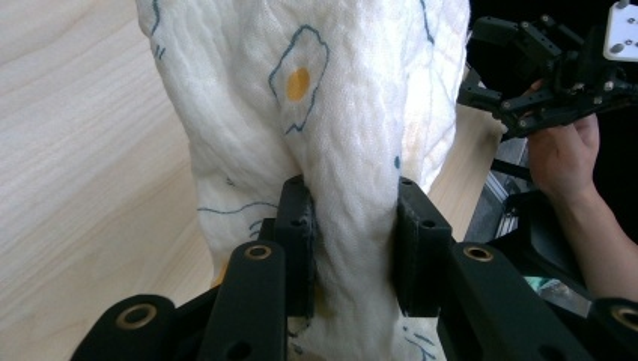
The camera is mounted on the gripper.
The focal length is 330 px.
(1) How far back from the lens is pixel (x=476, y=104)? Round it. Tell me briefly.
Solution: Pixel (x=476, y=104) appears at a camera distance of 31 cm.
(2) Give me the range from the camera to pixel (x=464, y=146). Round it. Tell me briefly.
Solution: Looking through the camera, pixel (x=464, y=146) is about 40 cm away.
(3) closer to camera: pixel (x=115, y=253) or pixel (x=340, y=48)? Tell me briefly.
Solution: Comparing pixel (x=115, y=253) and pixel (x=340, y=48), the smaller distance from the camera belongs to pixel (x=340, y=48).
